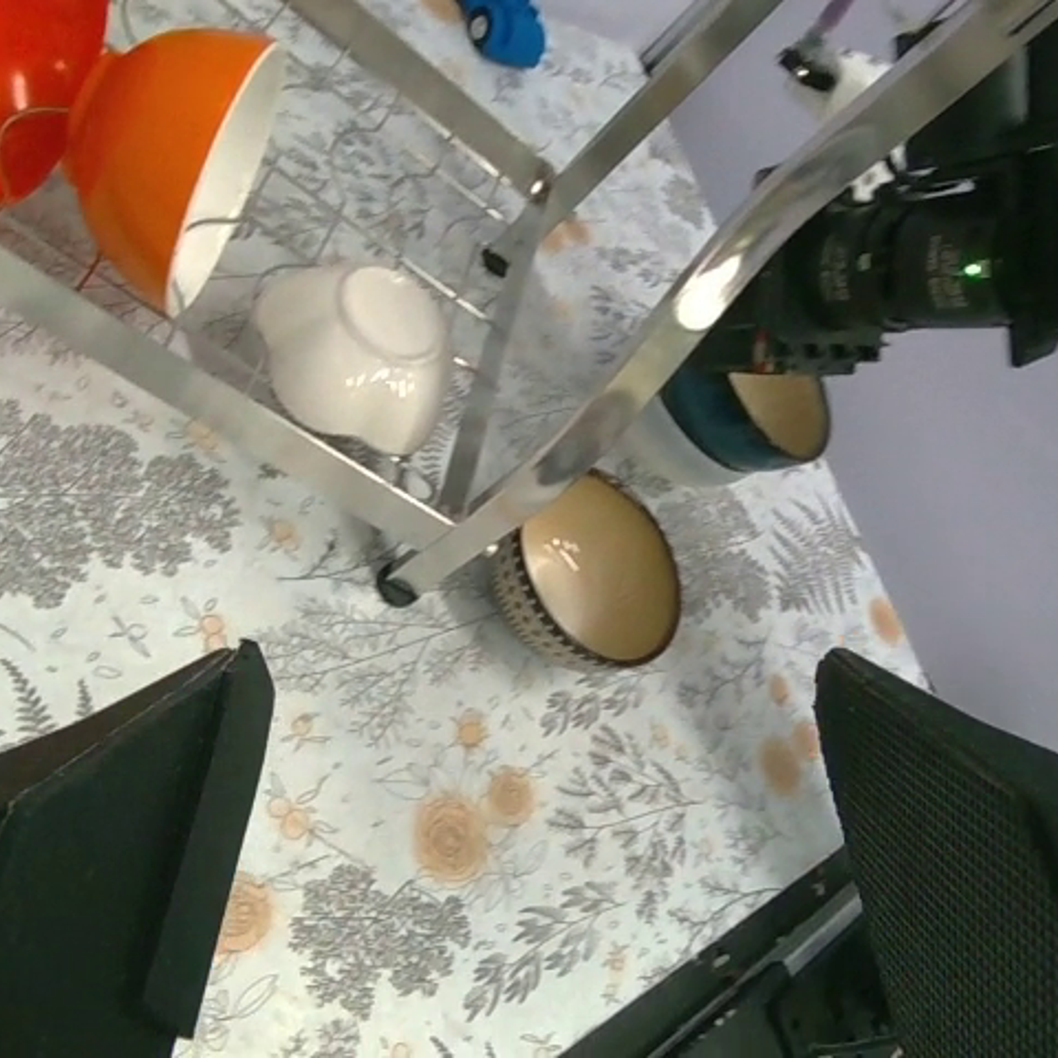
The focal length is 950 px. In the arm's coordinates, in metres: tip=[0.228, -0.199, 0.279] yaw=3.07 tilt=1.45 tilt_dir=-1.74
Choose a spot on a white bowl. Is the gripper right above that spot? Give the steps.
White bowl: pixel (347, 318)
Spot straight below the gripper: (60, 901)
Offset right in the image ≈ 0.036 m
Offset up in the image ≈ 0.228 m
Image right, in the arm's axes = (cos(yaw), sin(yaw)) = (cos(3.07), sin(3.07)) = (-0.997, 0.072)
Image up, in the arm's axes = (-sin(yaw), cos(yaw)) = (-0.072, -0.997)
Move = offset right · image right + offset up · image up = 0.036 · (-0.997, 0.072) + 0.228 · (-0.072, -0.997) = (-0.052, -0.225) m
Goal = tip + move = (0.228, -0.199) + (-0.052, -0.225) = (0.176, -0.424) m
Length of the move = √((-0.052)² + (-0.225)²) = 0.231 m
Lined up (within 0.02 m)? 0.231 ≥ 0.02, so no
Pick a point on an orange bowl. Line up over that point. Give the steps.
Orange bowl: pixel (177, 104)
Spot straight below the gripper: (60, 901)
Offset right in the image ≈ -0.057 m (measured parallel to the ground, though from here the point appears right of the landing spot)
Offset up in the image ≈ 0.239 m
Image right, in the arm's axes = (cos(yaw), sin(yaw)) = (cos(3.07), sin(3.07)) = (-0.997, 0.072)
Image up, in the arm's axes = (-sin(yaw), cos(yaw)) = (-0.072, -0.997)
Move = offset right · image right + offset up · image up = -0.057 · (-0.997, 0.072) + 0.239 · (-0.072, -0.997) = (0.040, -0.242) m
Goal = tip + move = (0.228, -0.199) + (0.040, -0.242) = (0.268, -0.441) m
Length of the move = √(0.040² + (-0.242)²) = 0.245 m
Lined up before moving (within 0.02 m)? 0.245 ≥ 0.02, so no
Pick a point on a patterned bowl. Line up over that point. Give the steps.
Patterned bowl: pixel (587, 578)
Spot straight below the gripper: (60, 901)
Offset right in the image ≈ 0.219 m
Offset up in the image ≈ 0.189 m
Image right, in the arm's axes = (cos(yaw), sin(yaw)) = (cos(3.07), sin(3.07)) = (-0.997, 0.072)
Image up, in the arm's axes = (-sin(yaw), cos(yaw)) = (-0.072, -0.997)
Move = offset right · image right + offset up · image up = 0.219 · (-0.997, 0.072) + 0.189 · (-0.072, -0.997) = (-0.232, -0.173) m
Goal = tip + move = (0.228, -0.199) + (-0.232, -0.173) = (-0.004, -0.372) m
Length of the move = √((-0.232)² + (-0.173)²) = 0.289 m
Lined up before moving (within 0.02 m)? 0.289 ≥ 0.02, so no
